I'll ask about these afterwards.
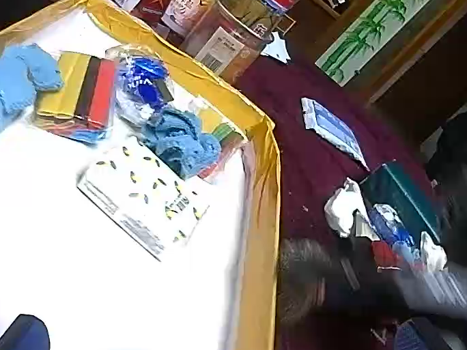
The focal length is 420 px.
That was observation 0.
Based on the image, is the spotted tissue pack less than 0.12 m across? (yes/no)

Yes

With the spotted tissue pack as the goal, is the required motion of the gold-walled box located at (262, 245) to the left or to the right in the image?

Left

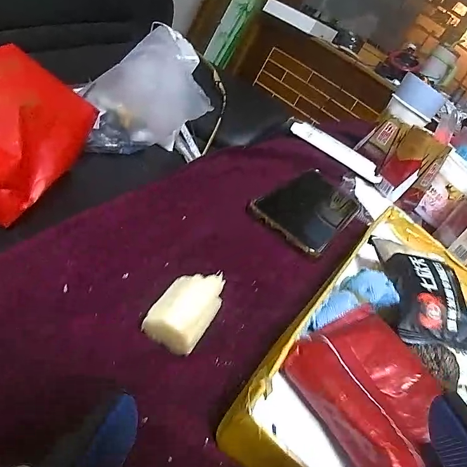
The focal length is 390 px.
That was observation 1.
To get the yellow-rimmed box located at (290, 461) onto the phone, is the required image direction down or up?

Up

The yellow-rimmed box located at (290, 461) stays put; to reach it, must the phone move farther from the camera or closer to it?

Closer

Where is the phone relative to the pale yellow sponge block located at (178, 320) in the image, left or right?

Right

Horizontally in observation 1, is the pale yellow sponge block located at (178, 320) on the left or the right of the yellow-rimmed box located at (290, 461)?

Left

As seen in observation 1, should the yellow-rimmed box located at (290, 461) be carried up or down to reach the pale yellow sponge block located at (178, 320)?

Up

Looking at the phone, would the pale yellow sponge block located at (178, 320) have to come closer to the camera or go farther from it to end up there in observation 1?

Farther

